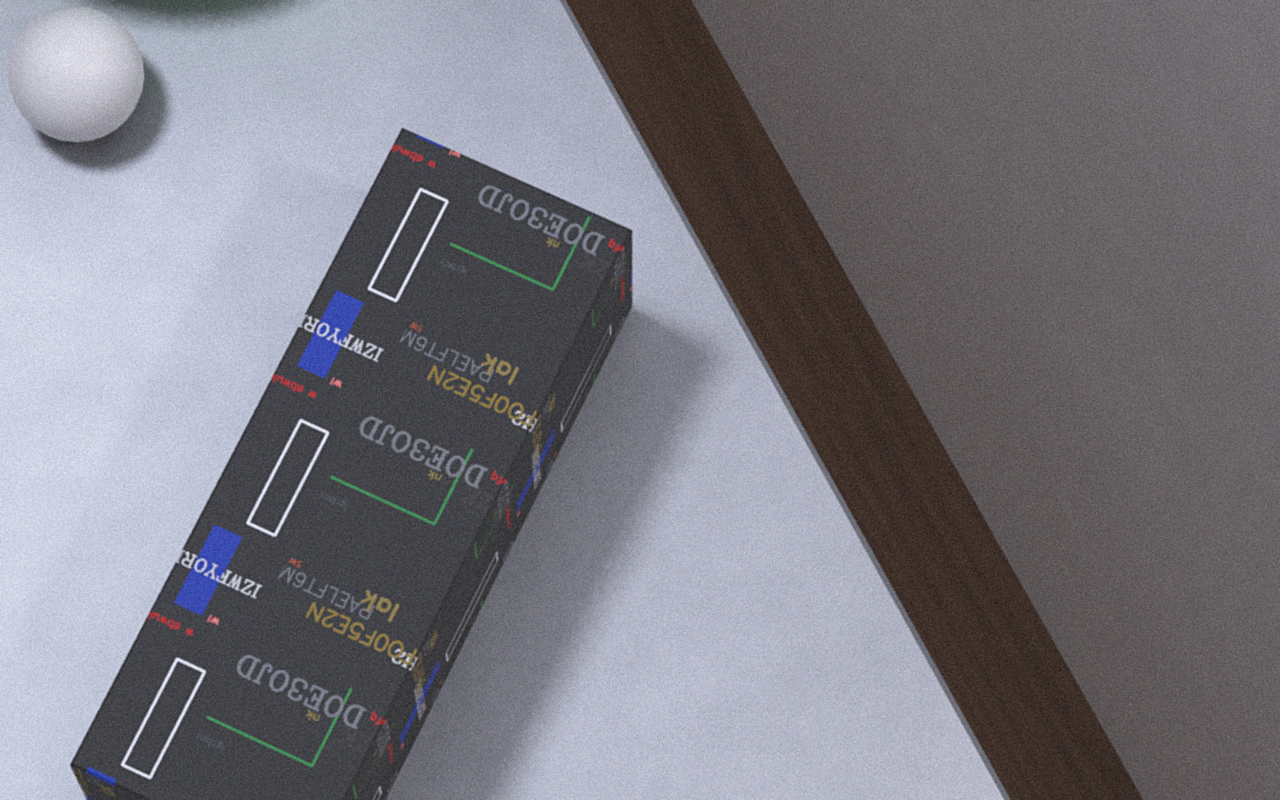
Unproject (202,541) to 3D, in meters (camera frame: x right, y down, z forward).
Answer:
(-0.120, 0.039, 1.317)

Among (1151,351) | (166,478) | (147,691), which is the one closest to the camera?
(147,691)

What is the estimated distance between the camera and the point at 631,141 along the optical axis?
1426 mm

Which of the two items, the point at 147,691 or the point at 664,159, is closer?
the point at 147,691

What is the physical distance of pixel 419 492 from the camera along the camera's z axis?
1321 mm

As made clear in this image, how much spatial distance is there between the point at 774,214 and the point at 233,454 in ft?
3.682

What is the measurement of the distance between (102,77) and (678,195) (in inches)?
41.40

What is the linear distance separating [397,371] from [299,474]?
0.131ft

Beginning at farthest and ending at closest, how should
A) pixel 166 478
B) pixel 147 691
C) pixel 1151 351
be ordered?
pixel 1151 351
pixel 166 478
pixel 147 691

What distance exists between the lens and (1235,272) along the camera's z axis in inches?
69.14

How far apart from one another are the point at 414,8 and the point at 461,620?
0.655 ft

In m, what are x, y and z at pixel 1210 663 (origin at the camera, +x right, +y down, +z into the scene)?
(0.247, 0.114, 2.074)

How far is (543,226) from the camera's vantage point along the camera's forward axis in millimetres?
1345

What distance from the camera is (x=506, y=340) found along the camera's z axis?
133.5cm

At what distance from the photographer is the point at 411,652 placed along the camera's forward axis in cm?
130.7

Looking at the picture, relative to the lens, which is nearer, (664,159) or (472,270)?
(472,270)

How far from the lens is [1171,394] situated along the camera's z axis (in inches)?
75.75

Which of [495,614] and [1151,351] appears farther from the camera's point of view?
[1151,351]

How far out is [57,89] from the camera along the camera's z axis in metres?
1.392

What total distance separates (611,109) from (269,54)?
10.4 cm

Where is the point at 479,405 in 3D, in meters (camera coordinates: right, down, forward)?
(-0.045, 0.002, 1.329)

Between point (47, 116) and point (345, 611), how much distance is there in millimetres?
189

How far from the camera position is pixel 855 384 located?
7.872ft
